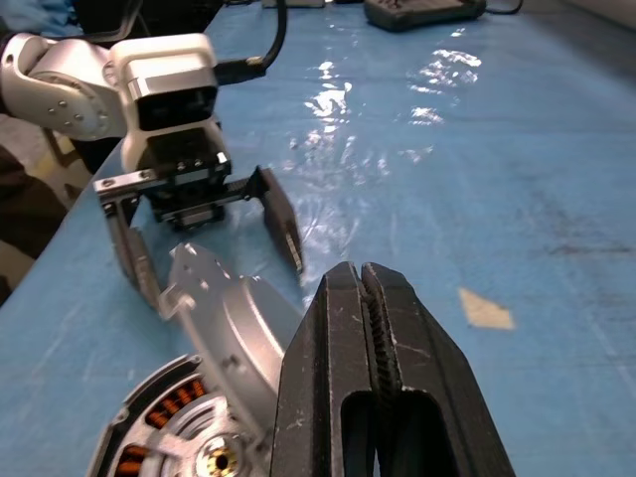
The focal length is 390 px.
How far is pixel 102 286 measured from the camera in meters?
0.231

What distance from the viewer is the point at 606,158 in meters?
0.349

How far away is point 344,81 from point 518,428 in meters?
0.390

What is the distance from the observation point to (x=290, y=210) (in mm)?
235

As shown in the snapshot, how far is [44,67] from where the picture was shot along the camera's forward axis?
0.869 ft

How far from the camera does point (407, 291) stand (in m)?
0.079

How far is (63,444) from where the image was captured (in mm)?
168

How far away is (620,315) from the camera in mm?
226

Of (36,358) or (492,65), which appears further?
(492,65)

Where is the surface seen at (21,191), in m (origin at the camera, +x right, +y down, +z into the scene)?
(-0.625, -0.106, 0.837)

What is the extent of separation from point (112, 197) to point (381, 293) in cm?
19.1

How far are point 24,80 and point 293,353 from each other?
299 millimetres

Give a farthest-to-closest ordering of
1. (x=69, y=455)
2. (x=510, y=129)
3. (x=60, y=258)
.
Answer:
(x=510, y=129) > (x=60, y=258) > (x=69, y=455)

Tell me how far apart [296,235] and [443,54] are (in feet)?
1.428

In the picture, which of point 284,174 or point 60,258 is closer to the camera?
point 60,258

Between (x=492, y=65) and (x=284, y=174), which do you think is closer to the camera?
(x=284, y=174)

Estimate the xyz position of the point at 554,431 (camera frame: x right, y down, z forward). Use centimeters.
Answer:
(10.9, 8.7, 17.7)

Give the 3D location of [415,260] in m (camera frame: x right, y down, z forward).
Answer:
(0.066, 0.013, 0.252)

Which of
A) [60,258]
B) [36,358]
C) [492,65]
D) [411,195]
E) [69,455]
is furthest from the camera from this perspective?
[492,65]

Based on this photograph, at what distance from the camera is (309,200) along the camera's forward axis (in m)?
0.294

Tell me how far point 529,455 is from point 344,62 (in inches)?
18.18

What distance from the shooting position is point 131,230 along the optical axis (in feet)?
0.692
